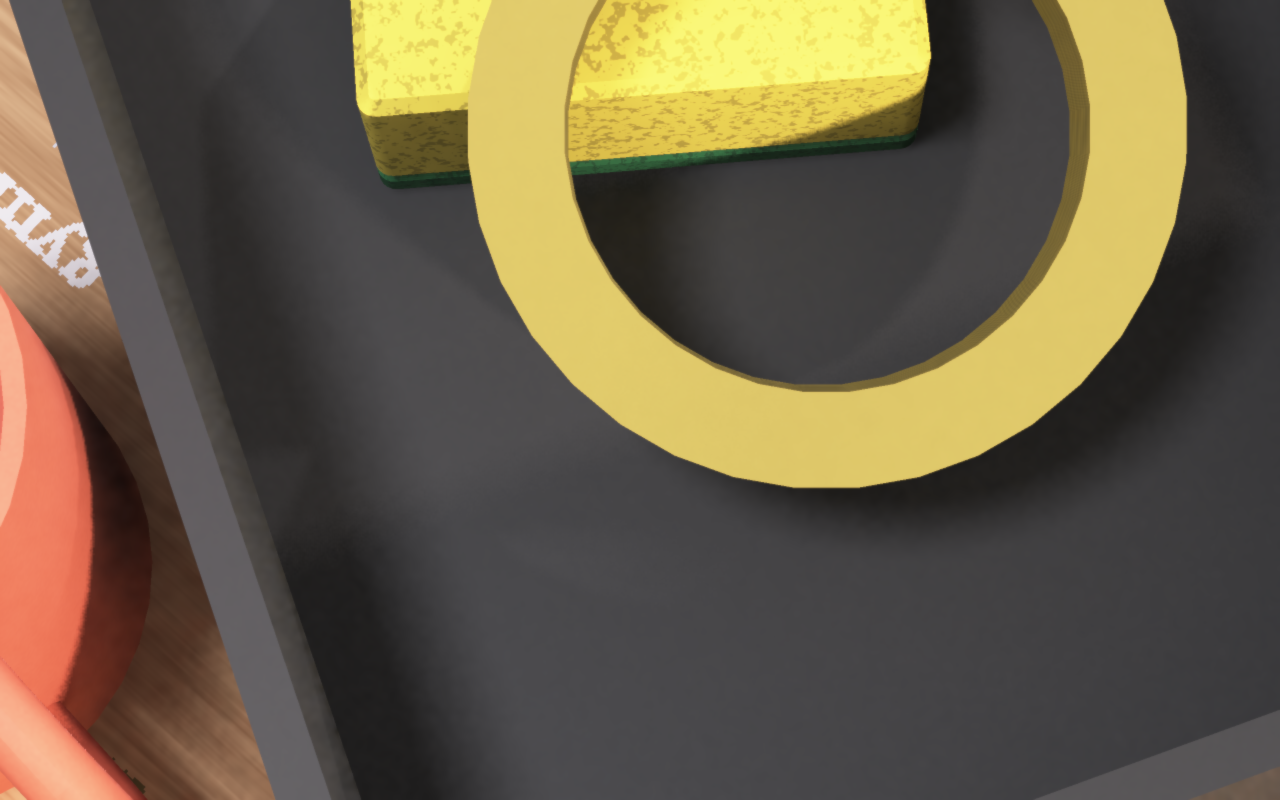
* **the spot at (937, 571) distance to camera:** 0.53 meters.
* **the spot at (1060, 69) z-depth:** 0.55 meters.
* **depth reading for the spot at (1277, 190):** 0.55 meters.
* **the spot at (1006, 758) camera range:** 0.52 meters.
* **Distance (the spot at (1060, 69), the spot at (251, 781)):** 0.17 meters.
